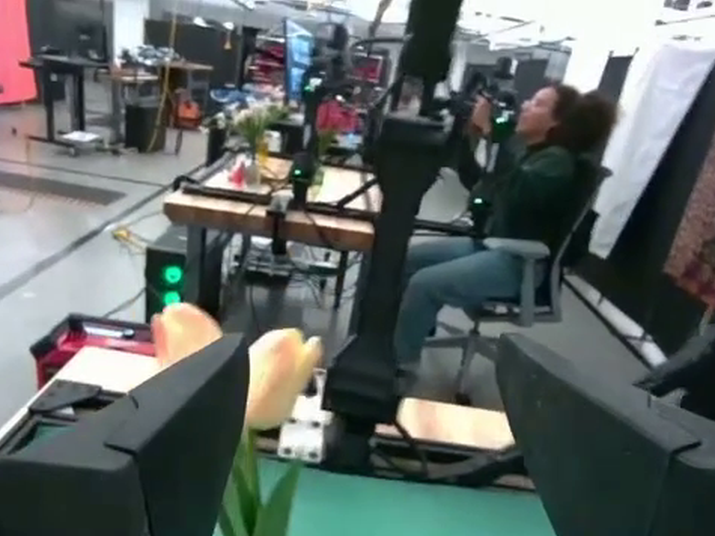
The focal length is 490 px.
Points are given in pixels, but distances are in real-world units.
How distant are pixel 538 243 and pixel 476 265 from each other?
23.8 cm

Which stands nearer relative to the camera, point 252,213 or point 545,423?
point 545,423

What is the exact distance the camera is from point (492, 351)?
2.405m

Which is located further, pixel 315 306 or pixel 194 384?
pixel 315 306

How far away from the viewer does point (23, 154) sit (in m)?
4.322

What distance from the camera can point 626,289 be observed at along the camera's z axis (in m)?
3.178

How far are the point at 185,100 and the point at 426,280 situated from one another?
3.870 metres

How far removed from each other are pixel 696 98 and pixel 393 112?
317.9 centimetres

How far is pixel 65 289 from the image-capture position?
2.398 metres

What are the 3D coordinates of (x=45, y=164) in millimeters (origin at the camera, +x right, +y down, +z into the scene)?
(-2765, -916, 4172)

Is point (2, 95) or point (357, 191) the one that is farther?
point (2, 95)

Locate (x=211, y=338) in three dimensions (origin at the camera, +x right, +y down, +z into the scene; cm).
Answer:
(-6.9, 3.3, 22.8)

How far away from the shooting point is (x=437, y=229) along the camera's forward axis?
1662mm

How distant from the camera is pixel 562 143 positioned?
1.826m

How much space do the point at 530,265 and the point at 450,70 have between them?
1548mm

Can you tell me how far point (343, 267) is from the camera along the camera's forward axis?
261.2 cm

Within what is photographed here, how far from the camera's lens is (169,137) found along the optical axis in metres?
4.972
